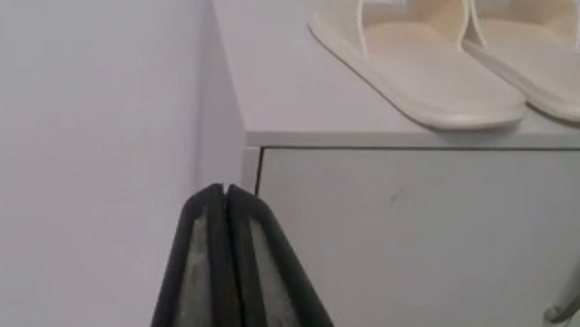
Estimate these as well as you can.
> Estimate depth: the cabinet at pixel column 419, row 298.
About 36.2 cm.
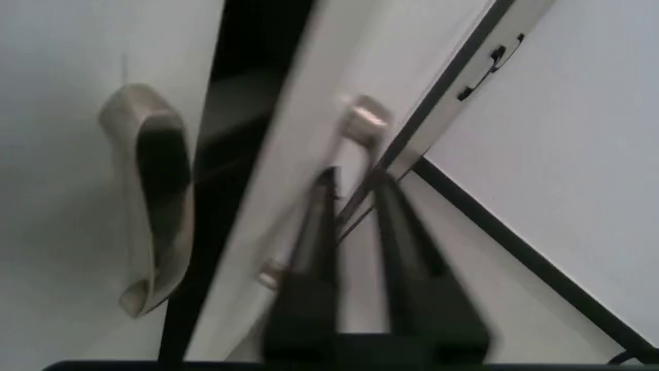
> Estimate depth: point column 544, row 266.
About 95.2 cm.
